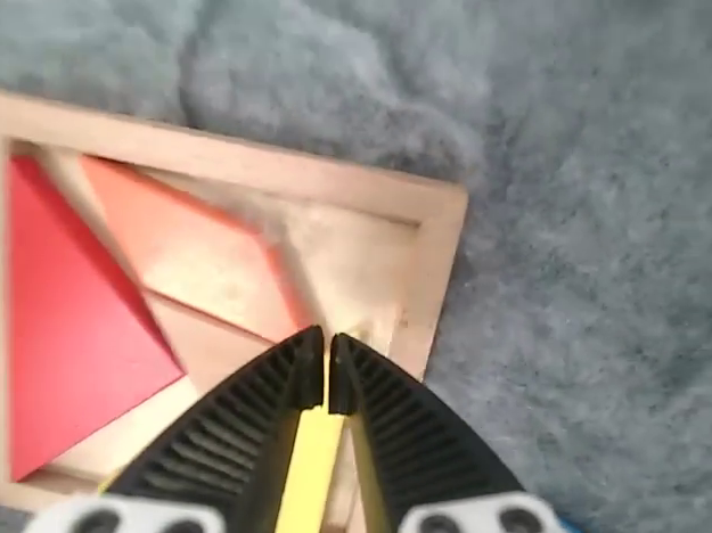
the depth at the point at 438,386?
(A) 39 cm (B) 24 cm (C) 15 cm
C
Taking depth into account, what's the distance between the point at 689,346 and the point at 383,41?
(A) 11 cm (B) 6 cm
A
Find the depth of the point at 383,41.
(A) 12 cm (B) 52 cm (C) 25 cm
A
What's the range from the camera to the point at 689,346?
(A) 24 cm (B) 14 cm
B
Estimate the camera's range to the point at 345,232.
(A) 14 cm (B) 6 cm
A
